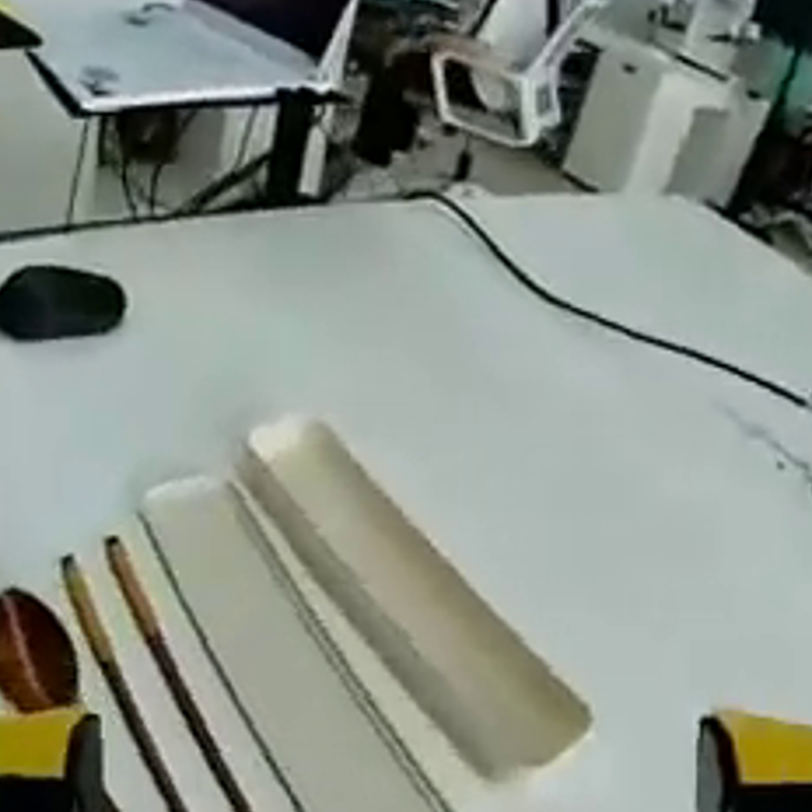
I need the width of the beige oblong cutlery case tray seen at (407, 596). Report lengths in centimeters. ~5.8 cm
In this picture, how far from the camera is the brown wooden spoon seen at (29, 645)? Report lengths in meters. ~0.284 m
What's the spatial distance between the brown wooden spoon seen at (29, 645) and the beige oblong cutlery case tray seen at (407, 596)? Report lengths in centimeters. ~18.9 cm
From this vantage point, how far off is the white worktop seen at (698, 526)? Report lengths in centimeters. ~48.1 cm
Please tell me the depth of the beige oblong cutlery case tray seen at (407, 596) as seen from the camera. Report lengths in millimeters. ~372 mm
